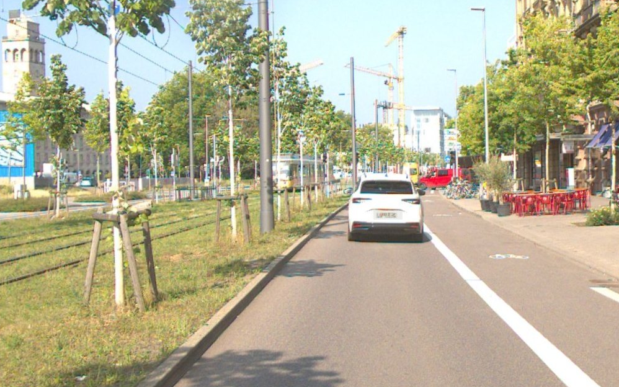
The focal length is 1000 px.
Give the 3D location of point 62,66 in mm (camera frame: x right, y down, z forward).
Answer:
(-10042, -4971, 41702)

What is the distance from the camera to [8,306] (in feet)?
40.6

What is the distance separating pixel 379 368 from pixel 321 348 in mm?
1037

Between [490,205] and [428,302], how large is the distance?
28124mm

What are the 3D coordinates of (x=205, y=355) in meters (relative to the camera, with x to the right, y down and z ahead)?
(-0.87, 1.30, 8.58)

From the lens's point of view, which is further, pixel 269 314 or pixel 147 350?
pixel 269 314

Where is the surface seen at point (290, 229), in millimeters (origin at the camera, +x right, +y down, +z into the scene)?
(-484, 912, 26485)

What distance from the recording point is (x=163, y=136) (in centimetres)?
6081

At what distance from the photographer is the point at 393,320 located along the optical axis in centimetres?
1072

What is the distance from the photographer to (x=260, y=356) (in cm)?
862

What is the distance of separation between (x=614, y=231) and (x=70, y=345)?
1827cm

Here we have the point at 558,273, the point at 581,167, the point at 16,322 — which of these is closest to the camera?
the point at 16,322

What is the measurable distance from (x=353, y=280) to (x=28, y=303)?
4.75 m

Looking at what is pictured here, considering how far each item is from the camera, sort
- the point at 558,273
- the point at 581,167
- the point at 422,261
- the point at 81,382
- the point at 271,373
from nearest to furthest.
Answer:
the point at 81,382
the point at 271,373
the point at 558,273
the point at 422,261
the point at 581,167

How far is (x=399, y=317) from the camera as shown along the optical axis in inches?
434

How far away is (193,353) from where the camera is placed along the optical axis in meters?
8.33

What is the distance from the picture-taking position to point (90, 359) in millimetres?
8229

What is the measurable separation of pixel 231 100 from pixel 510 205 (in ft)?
61.5

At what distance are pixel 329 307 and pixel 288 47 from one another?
20.1 meters

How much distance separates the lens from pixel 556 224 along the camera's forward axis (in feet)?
93.6

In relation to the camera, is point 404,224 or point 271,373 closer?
point 271,373

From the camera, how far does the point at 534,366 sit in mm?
8172

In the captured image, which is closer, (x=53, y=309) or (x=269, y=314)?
(x=269, y=314)
